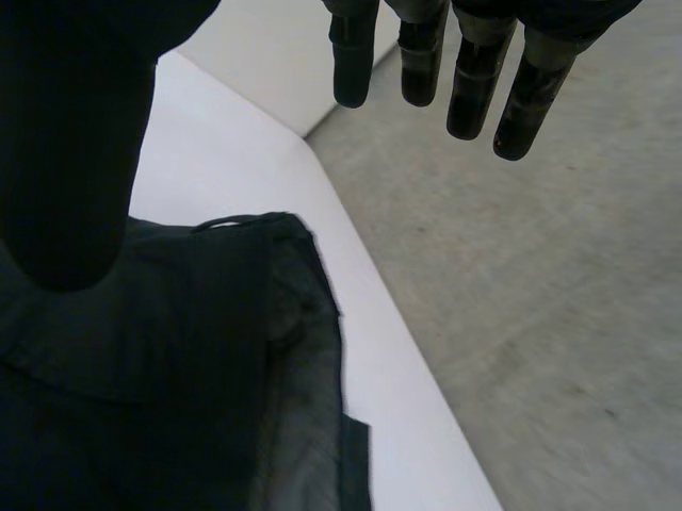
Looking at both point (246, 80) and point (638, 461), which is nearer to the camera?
point (638, 461)

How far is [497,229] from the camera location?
1.973ft

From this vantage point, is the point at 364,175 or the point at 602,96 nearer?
the point at 602,96

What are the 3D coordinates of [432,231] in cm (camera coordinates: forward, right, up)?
(66.5, 15.0, 3.2)

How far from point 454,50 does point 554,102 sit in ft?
0.733

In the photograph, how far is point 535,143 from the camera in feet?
1.966

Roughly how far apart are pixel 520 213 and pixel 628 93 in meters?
0.201

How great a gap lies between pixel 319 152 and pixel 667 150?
1.913 feet

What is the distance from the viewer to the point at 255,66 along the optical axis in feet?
2.411

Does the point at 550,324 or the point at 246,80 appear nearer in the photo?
the point at 550,324

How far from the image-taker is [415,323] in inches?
25.19

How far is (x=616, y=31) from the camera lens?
1.875ft

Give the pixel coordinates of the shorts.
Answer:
[161, 373]

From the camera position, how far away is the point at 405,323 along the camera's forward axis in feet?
2.125

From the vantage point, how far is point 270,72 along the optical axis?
0.757m

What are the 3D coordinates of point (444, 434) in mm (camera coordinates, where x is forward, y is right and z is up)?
(516, 133, -226)

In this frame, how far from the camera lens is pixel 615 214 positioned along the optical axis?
514 mm

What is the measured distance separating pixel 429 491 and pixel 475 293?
0.893ft
